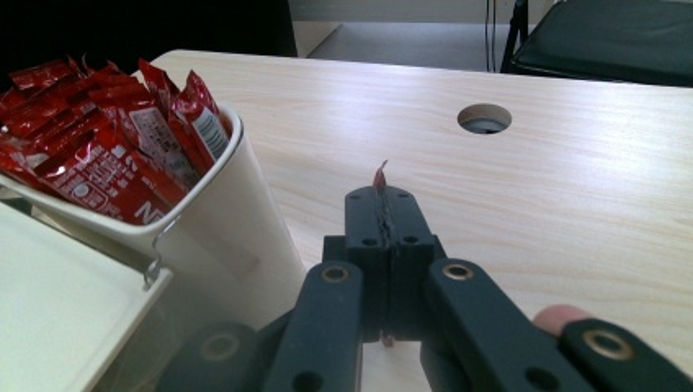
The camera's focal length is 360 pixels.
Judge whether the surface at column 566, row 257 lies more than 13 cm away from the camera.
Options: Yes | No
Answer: Yes
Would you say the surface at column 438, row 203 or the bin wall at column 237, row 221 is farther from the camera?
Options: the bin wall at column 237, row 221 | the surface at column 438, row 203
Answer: the surface at column 438, row 203
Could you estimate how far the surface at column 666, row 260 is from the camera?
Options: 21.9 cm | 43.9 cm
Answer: 21.9 cm
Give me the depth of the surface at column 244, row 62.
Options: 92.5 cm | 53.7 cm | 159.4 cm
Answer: 53.7 cm
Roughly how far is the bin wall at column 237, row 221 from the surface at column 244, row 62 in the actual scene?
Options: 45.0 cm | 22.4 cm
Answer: 45.0 cm
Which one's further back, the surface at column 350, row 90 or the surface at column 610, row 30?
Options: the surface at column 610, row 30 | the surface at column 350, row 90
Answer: the surface at column 610, row 30
